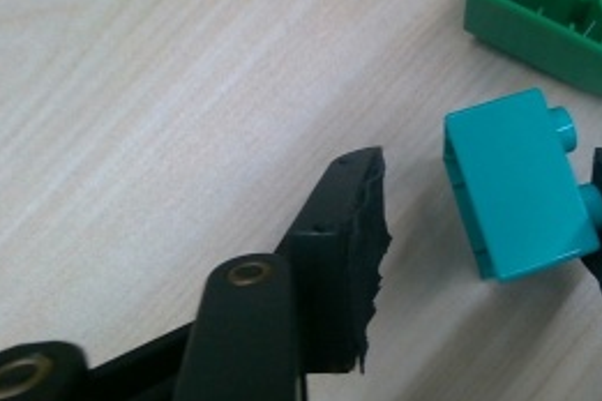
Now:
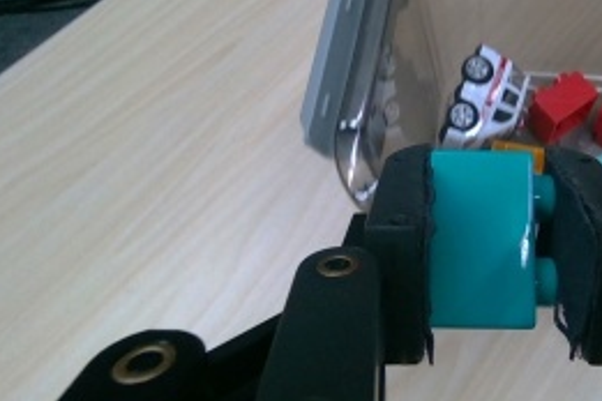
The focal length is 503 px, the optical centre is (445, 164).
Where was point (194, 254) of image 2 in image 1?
out of view
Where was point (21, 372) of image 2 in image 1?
out of view
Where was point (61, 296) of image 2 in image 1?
out of view
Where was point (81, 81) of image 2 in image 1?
out of view
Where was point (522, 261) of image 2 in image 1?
moved
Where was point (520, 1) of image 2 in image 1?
out of view
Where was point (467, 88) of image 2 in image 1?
out of view
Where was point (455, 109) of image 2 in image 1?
out of view
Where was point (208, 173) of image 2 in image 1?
out of view
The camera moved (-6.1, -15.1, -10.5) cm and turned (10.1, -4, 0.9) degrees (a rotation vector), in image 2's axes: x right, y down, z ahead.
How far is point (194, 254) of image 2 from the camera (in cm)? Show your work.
Match in image 1: out of view, so can't triangulate
Estimated depth ≈ 29.1 cm
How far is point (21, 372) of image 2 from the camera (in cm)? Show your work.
Match in image 1: out of view, so can't triangulate
Estimated depth ≈ 27.1 cm
